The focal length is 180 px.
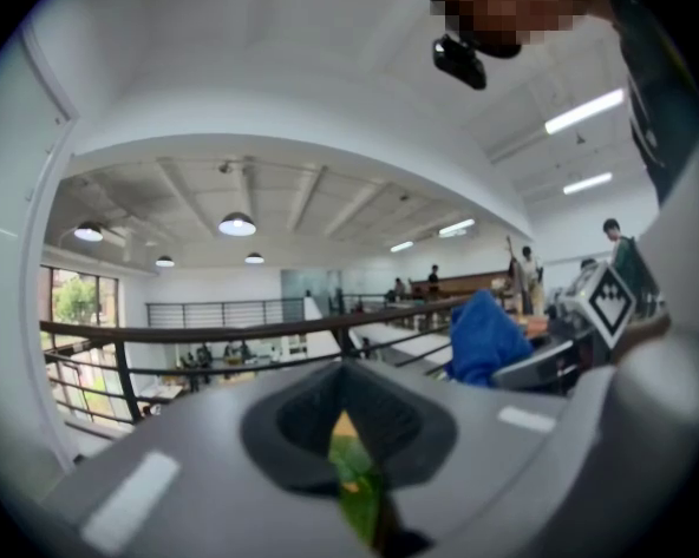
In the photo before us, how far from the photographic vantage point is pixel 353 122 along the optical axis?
1191 millimetres

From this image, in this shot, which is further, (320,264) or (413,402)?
(320,264)

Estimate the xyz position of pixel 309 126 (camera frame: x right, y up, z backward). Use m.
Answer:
(-0.272, 1.091, -1.014)

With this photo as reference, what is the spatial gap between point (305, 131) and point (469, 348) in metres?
1.446

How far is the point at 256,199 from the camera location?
3473 millimetres

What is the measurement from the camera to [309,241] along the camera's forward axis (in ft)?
18.001

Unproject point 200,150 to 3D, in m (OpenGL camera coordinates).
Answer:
(-1.011, 0.879, -0.815)

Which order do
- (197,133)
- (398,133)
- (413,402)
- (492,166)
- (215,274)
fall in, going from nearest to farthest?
(413,402), (197,133), (398,133), (492,166), (215,274)

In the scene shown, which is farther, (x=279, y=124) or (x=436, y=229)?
(x=436, y=229)

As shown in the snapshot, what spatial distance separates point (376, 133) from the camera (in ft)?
4.209

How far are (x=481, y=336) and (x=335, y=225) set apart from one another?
16.167 feet

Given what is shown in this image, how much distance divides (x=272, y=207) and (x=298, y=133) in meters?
3.349

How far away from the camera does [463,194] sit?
70.54 inches

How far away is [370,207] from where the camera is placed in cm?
402.7

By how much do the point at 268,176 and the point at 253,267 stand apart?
9.213 feet

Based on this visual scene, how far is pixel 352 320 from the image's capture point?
1.070 metres

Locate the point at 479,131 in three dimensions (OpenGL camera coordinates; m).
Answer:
(2.224, 2.446, -2.073)

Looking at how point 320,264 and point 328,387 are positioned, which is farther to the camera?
point 320,264

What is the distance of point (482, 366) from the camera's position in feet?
0.484

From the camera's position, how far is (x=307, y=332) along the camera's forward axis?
3.109ft

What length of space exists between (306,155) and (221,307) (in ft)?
16.192

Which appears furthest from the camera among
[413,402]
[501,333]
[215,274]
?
[215,274]

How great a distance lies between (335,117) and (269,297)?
4810 millimetres
